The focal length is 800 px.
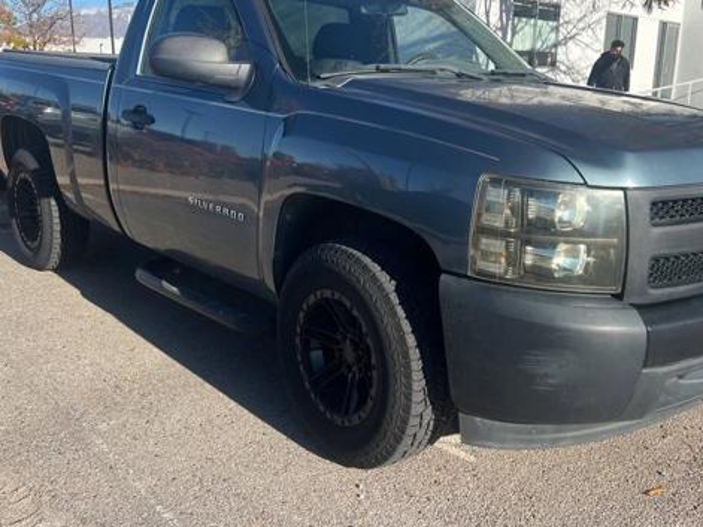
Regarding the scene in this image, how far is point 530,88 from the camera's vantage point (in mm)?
3447

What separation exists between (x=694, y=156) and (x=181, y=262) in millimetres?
2566

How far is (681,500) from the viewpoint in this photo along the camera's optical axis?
9.73 feet

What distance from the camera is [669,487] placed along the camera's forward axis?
3.05 metres

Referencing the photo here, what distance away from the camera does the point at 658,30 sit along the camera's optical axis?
17.5m

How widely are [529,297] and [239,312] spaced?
1617mm

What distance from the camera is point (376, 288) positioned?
9.04 ft

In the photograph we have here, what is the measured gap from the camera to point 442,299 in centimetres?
252

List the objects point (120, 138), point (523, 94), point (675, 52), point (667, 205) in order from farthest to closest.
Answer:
point (675, 52)
point (120, 138)
point (523, 94)
point (667, 205)

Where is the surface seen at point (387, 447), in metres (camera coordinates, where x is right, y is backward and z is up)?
(0.13, -2.88, -0.66)

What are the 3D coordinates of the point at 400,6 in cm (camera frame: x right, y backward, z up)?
(25, -396, 129)

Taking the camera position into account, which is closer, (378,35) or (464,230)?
(464,230)

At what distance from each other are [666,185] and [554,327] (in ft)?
1.88

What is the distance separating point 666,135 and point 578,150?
455mm

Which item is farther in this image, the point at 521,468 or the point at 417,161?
the point at 521,468

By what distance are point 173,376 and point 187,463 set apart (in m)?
0.88

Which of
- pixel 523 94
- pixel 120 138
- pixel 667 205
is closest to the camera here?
pixel 667 205

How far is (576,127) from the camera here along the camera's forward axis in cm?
259

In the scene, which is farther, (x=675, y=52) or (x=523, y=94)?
(x=675, y=52)

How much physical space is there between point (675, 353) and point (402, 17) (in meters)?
2.25

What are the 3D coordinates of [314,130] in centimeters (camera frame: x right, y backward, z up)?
(-14, -300, 50)

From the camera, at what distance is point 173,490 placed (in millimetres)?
3042

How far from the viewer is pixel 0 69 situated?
18.5ft
